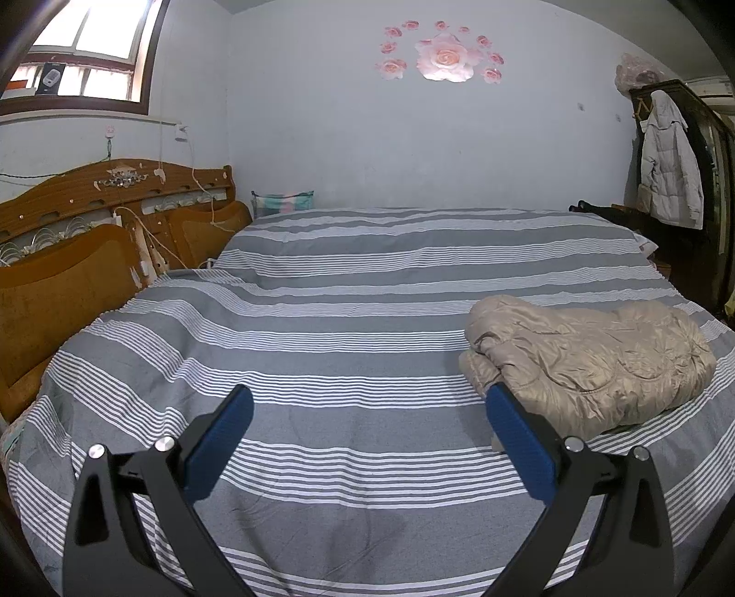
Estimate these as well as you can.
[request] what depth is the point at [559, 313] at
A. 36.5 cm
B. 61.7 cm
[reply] A
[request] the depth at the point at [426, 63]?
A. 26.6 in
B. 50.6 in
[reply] B
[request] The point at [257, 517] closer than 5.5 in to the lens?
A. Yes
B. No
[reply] B
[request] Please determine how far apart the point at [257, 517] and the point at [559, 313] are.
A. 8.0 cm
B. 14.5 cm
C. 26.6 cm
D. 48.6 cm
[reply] D
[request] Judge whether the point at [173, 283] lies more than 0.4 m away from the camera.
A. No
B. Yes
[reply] B
